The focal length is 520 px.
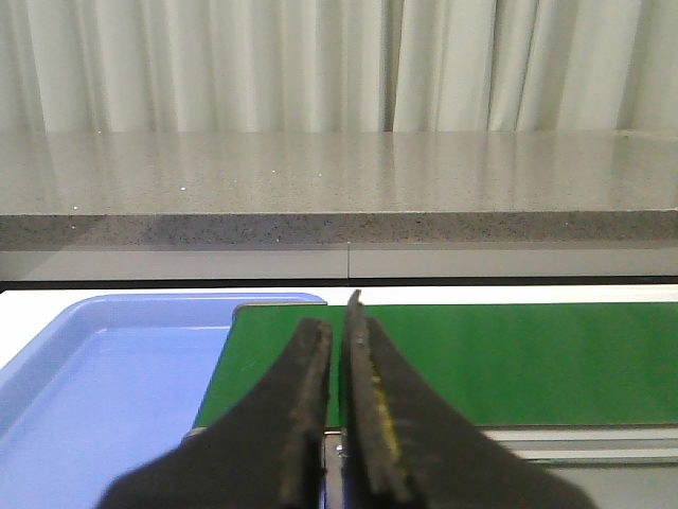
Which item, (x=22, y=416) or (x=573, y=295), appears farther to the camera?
(x=573, y=295)

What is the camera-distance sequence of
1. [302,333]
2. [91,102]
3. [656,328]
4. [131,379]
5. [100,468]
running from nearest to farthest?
[302,333], [100,468], [656,328], [131,379], [91,102]

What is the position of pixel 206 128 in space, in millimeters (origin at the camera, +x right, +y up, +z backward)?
(-293, 224, -1142)

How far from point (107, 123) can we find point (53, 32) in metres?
0.200

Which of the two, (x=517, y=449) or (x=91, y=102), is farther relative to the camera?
(x=91, y=102)

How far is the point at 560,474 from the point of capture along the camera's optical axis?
31.2 centimetres

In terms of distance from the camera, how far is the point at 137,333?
533 millimetres

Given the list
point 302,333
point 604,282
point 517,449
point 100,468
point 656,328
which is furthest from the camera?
point 604,282

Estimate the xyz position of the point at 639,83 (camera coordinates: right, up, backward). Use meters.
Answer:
(0.637, 0.314, -1.115)

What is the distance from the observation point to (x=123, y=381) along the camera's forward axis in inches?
17.97

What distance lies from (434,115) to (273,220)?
64.6 centimetres

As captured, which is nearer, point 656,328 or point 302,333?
point 302,333

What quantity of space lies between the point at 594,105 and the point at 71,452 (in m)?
1.138

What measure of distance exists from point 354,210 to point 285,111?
594mm

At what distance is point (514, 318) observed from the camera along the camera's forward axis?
41.8 centimetres

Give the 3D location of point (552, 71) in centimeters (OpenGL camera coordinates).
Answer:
(44.8, 33.5, -110.3)

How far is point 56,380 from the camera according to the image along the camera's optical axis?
45.8 cm

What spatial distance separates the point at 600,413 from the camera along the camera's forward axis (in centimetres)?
30.9

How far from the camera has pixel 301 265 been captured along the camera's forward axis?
24.76 inches

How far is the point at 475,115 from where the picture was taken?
1129 millimetres

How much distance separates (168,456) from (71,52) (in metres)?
1.208

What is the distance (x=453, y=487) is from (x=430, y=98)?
112.5 centimetres

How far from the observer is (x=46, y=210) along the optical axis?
24.31 inches
